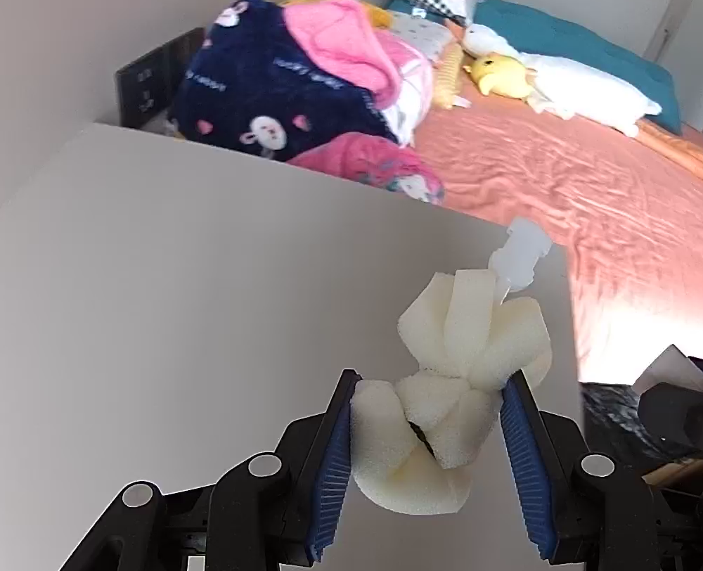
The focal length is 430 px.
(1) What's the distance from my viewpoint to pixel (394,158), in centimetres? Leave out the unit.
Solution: 47.1
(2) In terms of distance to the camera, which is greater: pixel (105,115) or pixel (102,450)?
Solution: pixel (105,115)
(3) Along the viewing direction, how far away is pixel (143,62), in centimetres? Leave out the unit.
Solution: 41.6
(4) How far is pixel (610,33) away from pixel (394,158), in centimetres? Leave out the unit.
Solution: 272.7
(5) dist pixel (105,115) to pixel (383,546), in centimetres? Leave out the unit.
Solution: 47.8
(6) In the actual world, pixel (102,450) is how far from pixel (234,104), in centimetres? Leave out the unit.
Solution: 39.3
